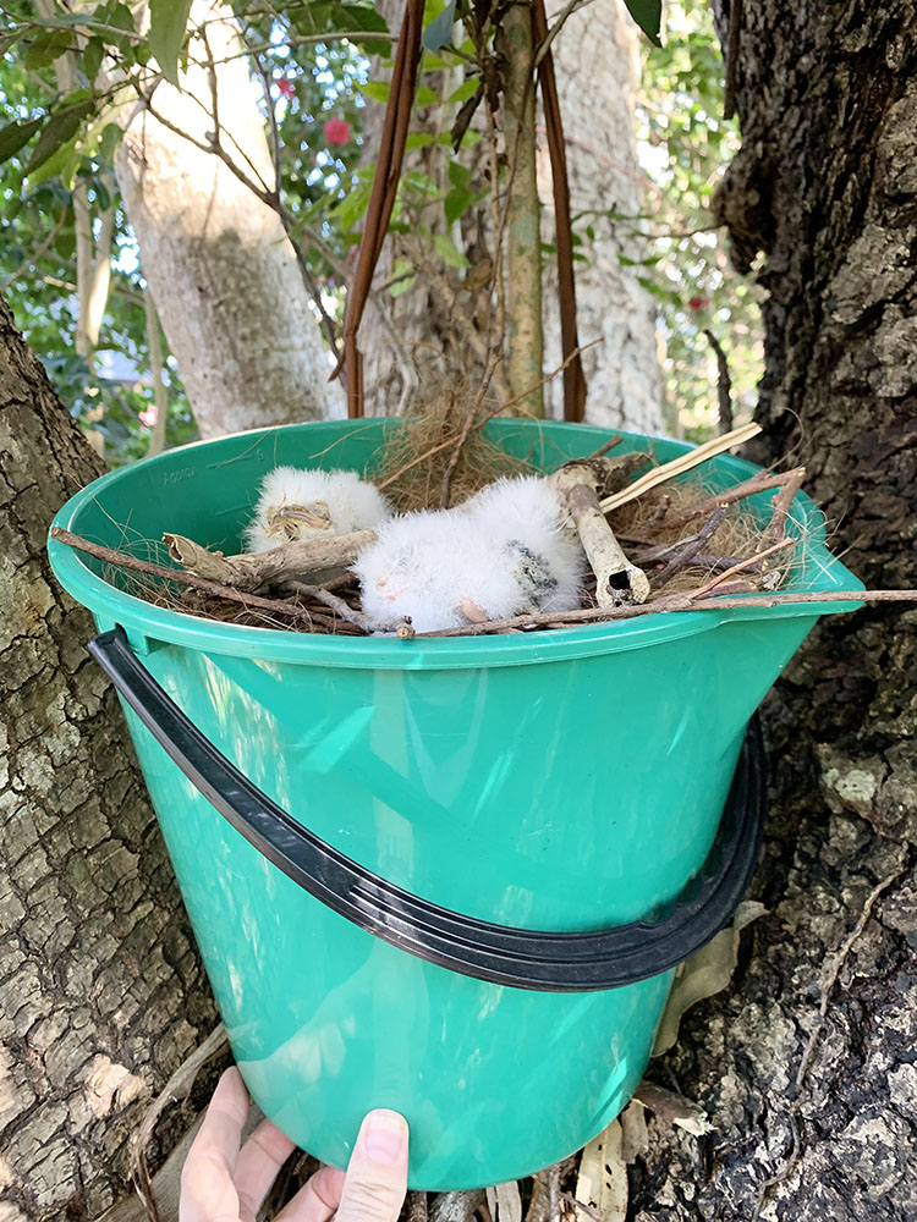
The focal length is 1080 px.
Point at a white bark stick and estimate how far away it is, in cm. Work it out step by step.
Pixel: (268, 560)
Edge pixels: (177, 562), (373, 540)
Span in pixels = sqrt((373 - 177)^2 + (562 - 540)^2) = 197 px
True span ≈ 8.9 cm
Distance from the camera = focal length * true span / span in pixels = 1080 * 8.9 / 197 = 48.8 cm
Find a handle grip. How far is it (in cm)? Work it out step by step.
Pixel: (432, 920)
Edge pixels: (89, 651), (706, 940)
Span in pixels = sqrt((706 - 89)^2 + (940 - 651)^2) = 681 px
True span ≈ 25.3 cm
Distance from the camera = focal length * true span / span in pixels = 1080 * 25.3 / 681 = 40.1 cm
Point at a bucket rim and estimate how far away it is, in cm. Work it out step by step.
Pixel: (421, 650)
Edge pixels: (60, 583), (861, 589)
Span in pixels = sqrt((861 - 60)^2 + (589 - 583)^2) = 801 px
True span ≈ 26.4 cm
Distance from the camera = focal length * true span / span in pixels = 1080 * 26.4 / 801 = 35.6 cm
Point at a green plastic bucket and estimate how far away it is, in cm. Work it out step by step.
Pixel: (440, 818)
Edge pixels: (122, 469), (648, 1056)
Span in pixels = sqrt((648 - 122)^2 + (1056 - 469)^2) = 788 px
True span ≈ 30.4 cm
Distance from the camera = focal length * true span / span in pixels = 1080 * 30.4 / 788 = 41.7 cm
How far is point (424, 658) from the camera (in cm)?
34.2
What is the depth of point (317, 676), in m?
0.356
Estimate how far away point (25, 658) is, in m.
0.488
